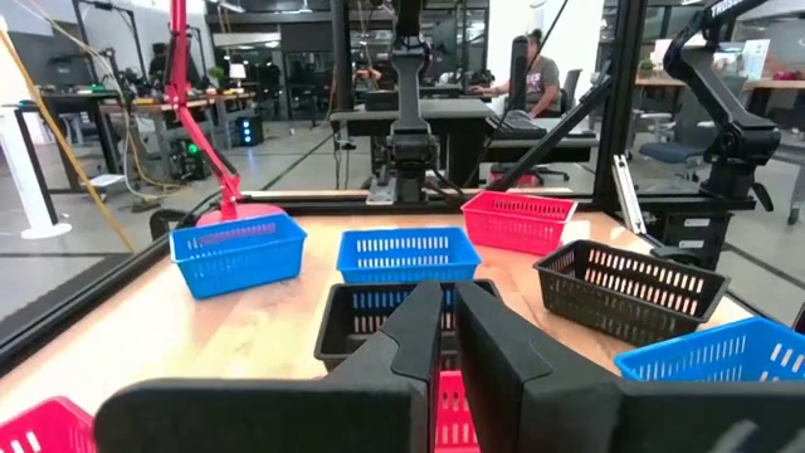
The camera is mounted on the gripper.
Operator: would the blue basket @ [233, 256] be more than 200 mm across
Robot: No.
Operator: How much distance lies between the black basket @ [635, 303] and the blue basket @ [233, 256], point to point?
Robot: About 421 mm.
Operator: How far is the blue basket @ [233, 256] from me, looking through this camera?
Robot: About 471 mm.
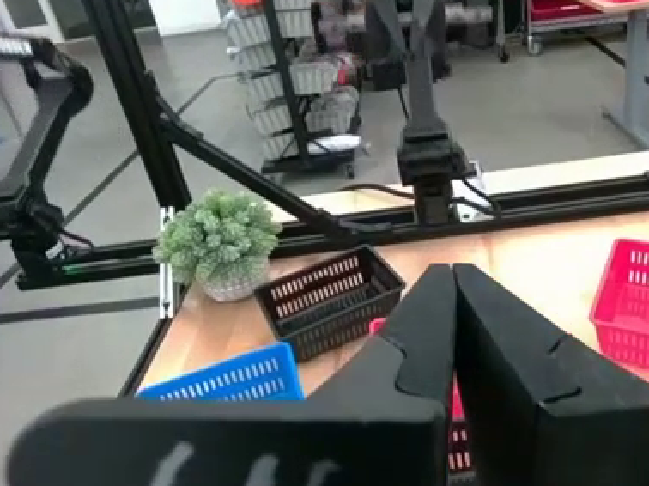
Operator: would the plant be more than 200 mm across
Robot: No.
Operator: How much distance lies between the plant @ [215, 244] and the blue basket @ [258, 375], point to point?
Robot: About 173 mm.
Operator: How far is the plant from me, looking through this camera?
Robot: About 659 mm.
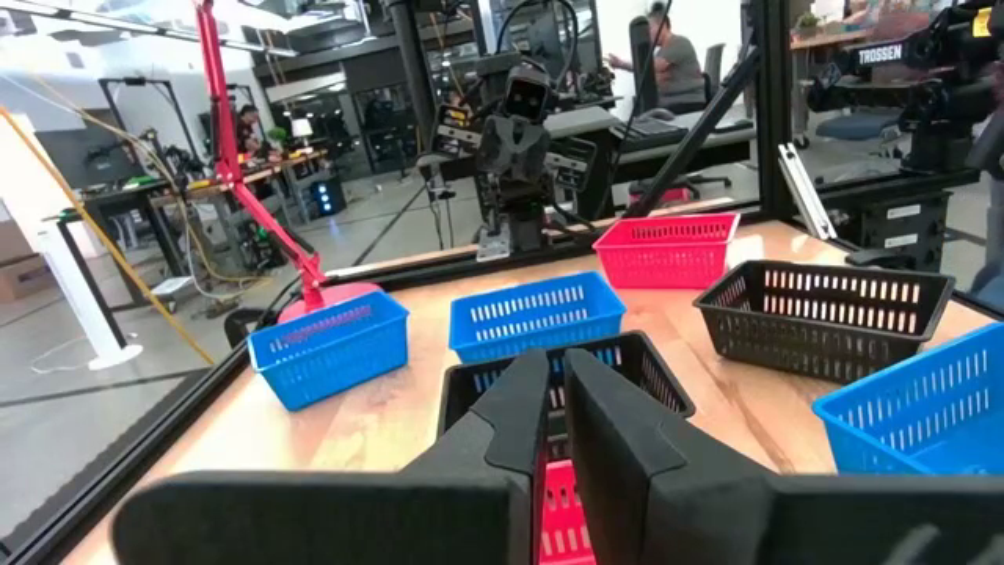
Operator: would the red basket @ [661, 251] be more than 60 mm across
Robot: Yes.
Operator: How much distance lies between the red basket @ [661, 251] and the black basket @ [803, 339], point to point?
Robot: About 220 mm.
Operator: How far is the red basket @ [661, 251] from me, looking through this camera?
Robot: About 567 mm.
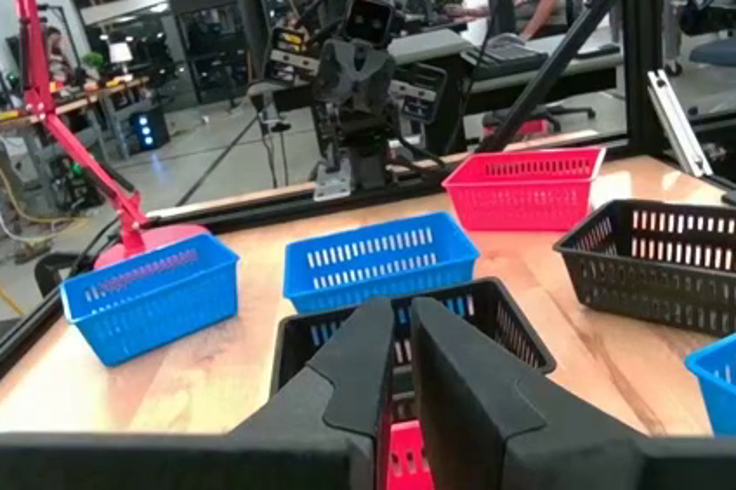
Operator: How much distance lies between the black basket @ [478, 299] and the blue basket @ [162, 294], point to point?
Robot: About 270 mm.
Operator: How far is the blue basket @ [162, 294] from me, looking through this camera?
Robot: About 488 mm.
